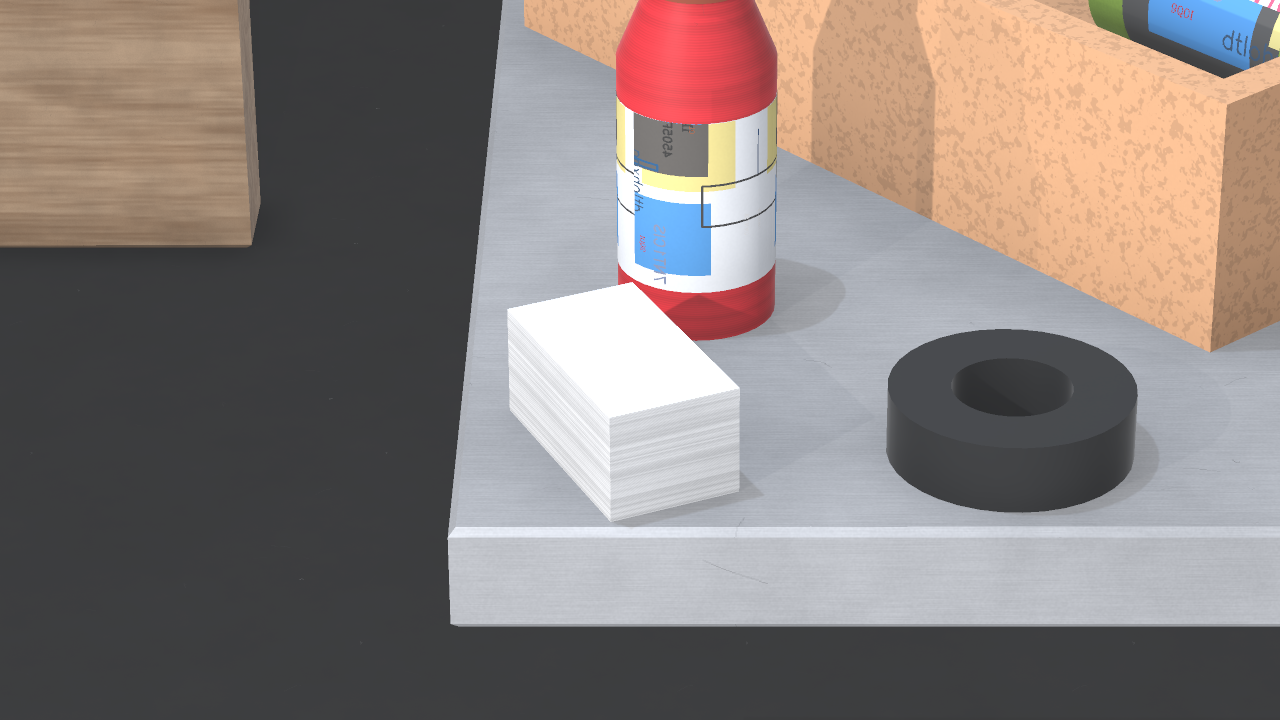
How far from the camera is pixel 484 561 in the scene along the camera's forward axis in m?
1.043

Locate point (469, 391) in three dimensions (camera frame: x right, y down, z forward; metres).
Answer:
(-0.046, 0.009, 1.104)

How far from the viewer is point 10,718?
2484 millimetres

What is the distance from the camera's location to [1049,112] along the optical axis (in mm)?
1141

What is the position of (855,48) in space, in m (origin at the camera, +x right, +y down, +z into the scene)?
(0.063, -0.092, 1.197)

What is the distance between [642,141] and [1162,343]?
0.510 ft

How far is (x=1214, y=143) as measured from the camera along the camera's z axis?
1094 mm

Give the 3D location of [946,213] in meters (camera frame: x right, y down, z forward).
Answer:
(0.090, -0.043, 1.189)

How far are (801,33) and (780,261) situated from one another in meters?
0.081

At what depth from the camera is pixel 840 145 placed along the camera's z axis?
1217 mm

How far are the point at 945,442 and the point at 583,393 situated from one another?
0.307ft

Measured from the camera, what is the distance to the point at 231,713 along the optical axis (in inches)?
97.93

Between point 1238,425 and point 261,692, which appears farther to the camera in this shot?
point 261,692

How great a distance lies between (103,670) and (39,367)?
0.410m

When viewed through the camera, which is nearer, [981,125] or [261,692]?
[981,125]

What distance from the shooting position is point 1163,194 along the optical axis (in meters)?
1.116

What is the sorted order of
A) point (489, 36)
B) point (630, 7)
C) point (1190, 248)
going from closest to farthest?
point (1190, 248)
point (630, 7)
point (489, 36)

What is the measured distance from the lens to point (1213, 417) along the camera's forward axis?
1.089m

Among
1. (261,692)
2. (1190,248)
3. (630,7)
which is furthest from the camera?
(261,692)

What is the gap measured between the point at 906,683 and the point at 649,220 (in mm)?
1425

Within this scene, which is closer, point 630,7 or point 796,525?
point 796,525

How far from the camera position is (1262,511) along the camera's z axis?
104.5 centimetres

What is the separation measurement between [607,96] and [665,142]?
0.570 feet
